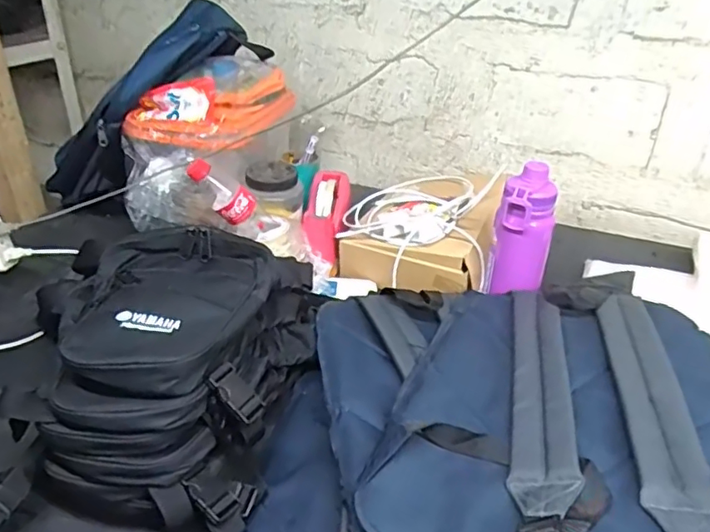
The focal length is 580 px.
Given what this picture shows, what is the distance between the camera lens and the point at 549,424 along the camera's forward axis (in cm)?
51.7

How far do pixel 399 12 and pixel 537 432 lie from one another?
89.0cm

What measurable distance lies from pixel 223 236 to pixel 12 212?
74.5 centimetres

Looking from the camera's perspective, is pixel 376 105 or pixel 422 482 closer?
pixel 422 482

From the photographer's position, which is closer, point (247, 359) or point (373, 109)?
point (247, 359)

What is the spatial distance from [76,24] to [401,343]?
4.296ft

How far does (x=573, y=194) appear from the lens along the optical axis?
114.3cm

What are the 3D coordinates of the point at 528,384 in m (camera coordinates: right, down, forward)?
(0.169, 0.115, 0.568)

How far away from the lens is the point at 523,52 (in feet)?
3.53

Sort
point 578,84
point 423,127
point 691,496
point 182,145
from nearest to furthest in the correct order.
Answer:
point 691,496, point 182,145, point 578,84, point 423,127

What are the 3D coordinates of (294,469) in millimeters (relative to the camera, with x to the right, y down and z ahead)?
(-63, 209, 602)

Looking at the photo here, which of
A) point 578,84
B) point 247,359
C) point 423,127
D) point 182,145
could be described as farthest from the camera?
point 423,127

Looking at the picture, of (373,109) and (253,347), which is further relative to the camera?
(373,109)

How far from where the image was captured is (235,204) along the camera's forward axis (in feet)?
2.75

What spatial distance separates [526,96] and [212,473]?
0.88m

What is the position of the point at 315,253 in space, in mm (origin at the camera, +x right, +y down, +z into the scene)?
(-61, -20, 909)

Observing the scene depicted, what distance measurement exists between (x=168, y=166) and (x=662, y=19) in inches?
32.73

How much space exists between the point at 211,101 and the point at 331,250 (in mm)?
311

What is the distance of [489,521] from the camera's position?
445 mm

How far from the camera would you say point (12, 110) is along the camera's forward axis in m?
1.16

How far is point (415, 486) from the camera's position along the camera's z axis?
480 millimetres

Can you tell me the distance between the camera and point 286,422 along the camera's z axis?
0.67 meters

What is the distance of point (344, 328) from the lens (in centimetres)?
72.0
